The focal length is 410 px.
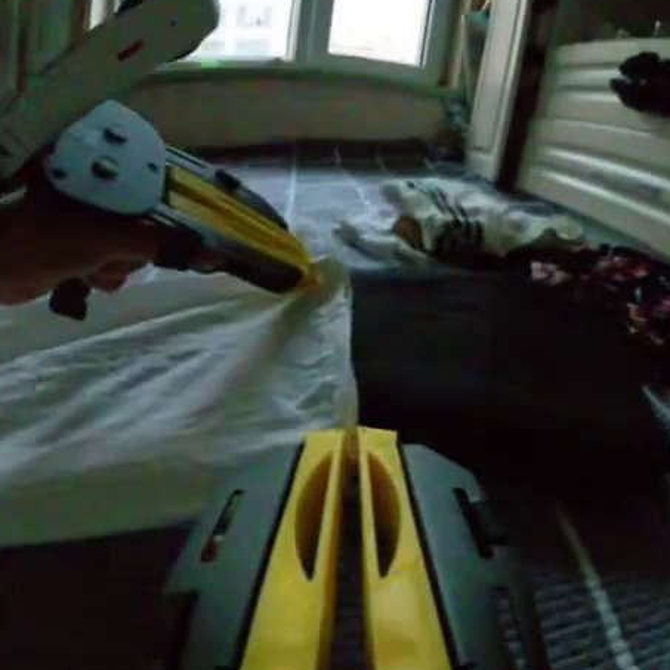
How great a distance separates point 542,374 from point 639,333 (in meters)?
0.32

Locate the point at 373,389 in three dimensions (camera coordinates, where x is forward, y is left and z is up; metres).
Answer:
(0.353, -0.033, -0.046)

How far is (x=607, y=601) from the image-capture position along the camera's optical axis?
8.93 inches

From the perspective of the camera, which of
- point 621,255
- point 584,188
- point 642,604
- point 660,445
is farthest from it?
point 584,188

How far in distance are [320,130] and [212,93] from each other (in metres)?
0.65

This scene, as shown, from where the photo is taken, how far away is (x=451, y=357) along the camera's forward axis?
39.4cm

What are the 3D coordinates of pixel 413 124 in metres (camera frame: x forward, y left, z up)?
(2.383, -0.442, 1.285)

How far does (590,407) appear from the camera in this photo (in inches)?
13.16

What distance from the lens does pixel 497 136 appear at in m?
1.67

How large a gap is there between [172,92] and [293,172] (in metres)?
1.03

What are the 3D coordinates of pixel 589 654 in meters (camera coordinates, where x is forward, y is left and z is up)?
(0.191, -0.177, -0.209)

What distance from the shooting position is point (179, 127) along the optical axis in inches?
88.40

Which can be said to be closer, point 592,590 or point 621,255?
point 592,590

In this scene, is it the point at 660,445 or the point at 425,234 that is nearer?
the point at 660,445

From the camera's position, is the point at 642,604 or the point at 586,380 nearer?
the point at 642,604

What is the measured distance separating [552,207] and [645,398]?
4.210 ft

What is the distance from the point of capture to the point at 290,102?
2.28 m

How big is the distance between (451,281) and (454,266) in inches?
8.72

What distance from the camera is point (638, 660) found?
180 millimetres

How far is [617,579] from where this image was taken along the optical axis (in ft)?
0.79

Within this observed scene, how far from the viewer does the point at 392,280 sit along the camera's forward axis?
1.790 feet

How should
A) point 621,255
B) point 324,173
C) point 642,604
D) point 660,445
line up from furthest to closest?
point 324,173 → point 621,255 → point 660,445 → point 642,604

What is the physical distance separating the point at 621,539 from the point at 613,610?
0.08 m
